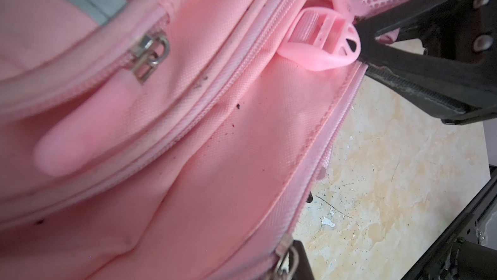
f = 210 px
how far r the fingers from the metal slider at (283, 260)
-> 2.2 cm
